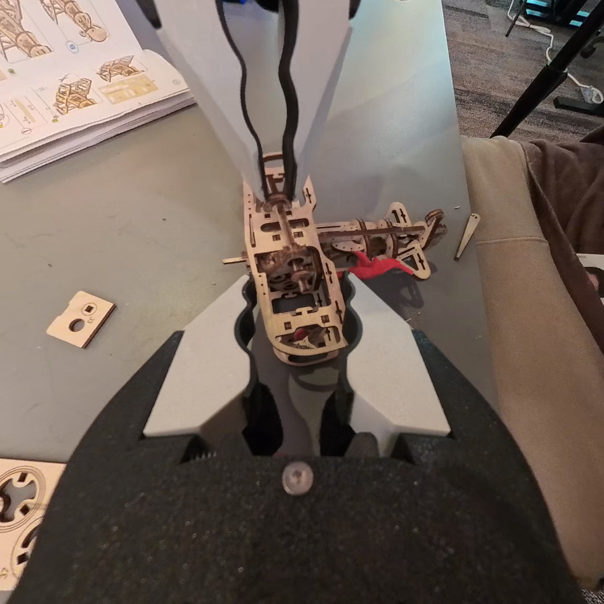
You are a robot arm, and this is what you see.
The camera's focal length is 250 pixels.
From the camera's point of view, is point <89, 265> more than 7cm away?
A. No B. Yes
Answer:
B.
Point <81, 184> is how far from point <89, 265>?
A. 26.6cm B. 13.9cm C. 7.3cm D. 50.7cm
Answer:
C.
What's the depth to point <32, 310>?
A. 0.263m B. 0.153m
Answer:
B.
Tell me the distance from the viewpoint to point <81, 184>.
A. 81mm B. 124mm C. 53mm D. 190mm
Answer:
D.
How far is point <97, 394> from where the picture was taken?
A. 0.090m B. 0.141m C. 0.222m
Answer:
B.
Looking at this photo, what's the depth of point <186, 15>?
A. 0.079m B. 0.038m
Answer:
A.
